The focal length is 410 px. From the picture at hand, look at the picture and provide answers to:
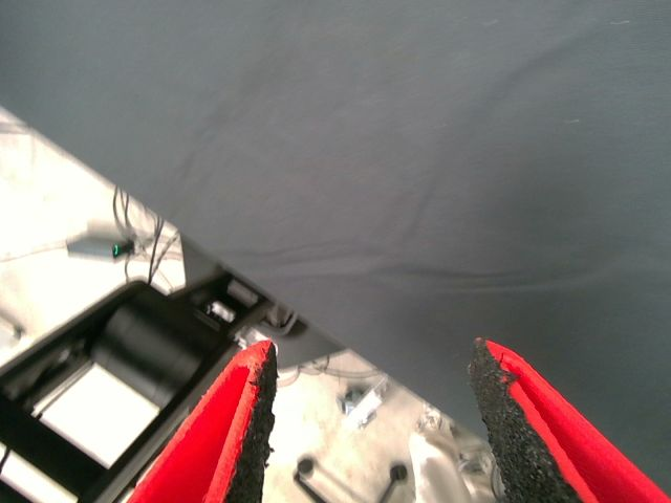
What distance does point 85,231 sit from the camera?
1.65 meters

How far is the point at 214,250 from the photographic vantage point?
0.782 ft

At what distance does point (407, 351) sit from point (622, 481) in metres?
0.17

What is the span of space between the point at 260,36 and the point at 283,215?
86 millimetres

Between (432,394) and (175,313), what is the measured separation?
394 mm

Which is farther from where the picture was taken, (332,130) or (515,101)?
(332,130)

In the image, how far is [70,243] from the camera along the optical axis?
1.66m

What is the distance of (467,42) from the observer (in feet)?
0.53

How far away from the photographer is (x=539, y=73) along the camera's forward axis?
159mm

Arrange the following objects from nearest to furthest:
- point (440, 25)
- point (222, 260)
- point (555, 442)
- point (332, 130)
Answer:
point (555, 442)
point (440, 25)
point (332, 130)
point (222, 260)

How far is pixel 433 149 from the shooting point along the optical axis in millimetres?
181

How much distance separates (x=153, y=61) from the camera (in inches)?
8.11

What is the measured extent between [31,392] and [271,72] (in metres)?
0.47

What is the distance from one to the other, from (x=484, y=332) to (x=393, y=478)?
1575 millimetres

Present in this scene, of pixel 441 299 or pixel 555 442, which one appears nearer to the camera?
pixel 555 442

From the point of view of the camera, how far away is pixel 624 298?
18.0 centimetres

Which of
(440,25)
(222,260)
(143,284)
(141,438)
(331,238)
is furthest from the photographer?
(143,284)

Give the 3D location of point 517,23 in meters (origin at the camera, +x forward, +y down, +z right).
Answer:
(0.155, -0.091, 0.070)

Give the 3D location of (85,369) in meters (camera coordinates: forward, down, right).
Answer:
(0.501, 0.139, -0.317)

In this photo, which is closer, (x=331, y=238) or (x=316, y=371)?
(x=331, y=238)

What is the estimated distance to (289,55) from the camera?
0.606 feet

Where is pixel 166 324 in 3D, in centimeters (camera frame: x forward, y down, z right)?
(50.5, 8.2, -21.6)

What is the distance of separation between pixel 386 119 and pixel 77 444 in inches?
16.25
